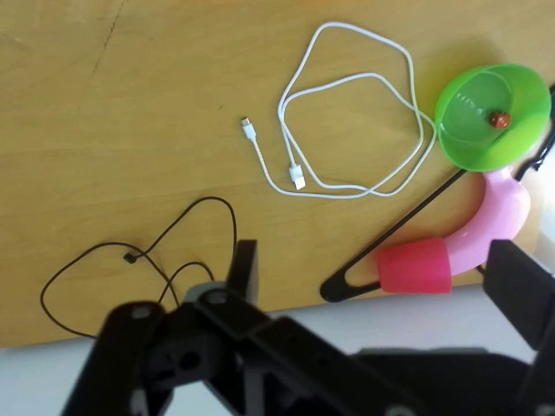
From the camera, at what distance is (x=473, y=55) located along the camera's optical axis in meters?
0.455

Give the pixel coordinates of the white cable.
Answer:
(369, 188)

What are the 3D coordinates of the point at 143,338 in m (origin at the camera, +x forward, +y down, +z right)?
(0.098, 0.030, -0.031)

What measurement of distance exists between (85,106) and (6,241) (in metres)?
0.219

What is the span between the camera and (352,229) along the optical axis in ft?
1.858

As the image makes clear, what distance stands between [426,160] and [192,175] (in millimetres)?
286

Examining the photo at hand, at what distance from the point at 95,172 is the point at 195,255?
0.536 ft

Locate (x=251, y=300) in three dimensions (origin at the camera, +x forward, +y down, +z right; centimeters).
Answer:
(13.3, 2.9, -0.8)

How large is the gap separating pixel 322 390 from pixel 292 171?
44.2 centimetres

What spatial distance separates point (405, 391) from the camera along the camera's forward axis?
0.248ft

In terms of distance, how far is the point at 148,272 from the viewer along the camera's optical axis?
22.96 inches

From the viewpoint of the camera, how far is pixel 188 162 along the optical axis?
1.645ft

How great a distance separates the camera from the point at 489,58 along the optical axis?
45.7cm

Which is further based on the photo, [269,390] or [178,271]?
[178,271]

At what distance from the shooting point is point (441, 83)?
0.469 m

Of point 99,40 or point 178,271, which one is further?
point 178,271

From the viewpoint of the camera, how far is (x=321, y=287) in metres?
0.615

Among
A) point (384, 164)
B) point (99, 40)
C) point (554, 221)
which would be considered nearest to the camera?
point (99, 40)
